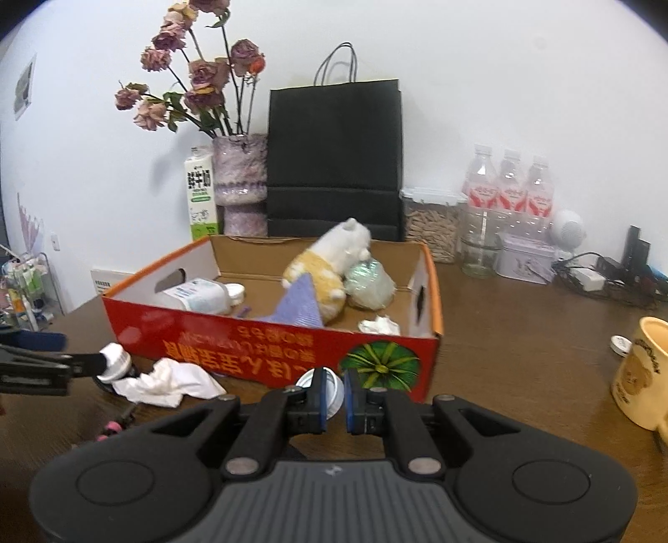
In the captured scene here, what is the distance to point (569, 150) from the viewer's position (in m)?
0.449

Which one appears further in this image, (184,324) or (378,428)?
(184,324)

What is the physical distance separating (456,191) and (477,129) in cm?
14.2

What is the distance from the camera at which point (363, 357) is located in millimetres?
215

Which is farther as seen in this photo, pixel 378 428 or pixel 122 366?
pixel 122 366

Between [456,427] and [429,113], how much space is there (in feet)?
2.045

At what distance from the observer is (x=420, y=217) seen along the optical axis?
0.515 metres

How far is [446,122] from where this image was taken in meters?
0.515

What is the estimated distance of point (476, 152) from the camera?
1.630 ft

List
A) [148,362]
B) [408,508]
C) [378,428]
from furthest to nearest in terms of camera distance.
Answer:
1. [148,362]
2. [378,428]
3. [408,508]

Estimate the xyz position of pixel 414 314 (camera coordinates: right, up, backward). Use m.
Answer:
(0.085, -0.014, -0.326)

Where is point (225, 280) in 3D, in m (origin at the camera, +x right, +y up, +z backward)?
(-0.174, 0.033, -0.469)

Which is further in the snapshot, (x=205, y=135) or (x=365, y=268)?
(x=205, y=135)

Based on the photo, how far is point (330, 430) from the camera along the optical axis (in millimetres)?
217

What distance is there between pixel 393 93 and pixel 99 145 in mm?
1019

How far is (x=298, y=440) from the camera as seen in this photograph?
0.682 ft

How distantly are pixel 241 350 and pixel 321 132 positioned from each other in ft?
1.407

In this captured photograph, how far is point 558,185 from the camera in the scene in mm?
490

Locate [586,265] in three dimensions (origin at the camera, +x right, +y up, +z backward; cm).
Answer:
(54.2, 7.7, -50.5)

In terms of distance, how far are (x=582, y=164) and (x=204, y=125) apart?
797mm

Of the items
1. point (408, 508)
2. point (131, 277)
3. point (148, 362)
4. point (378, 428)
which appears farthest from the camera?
point (131, 277)

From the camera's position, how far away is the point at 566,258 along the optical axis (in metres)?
0.495

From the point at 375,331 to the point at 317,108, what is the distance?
0.417 meters
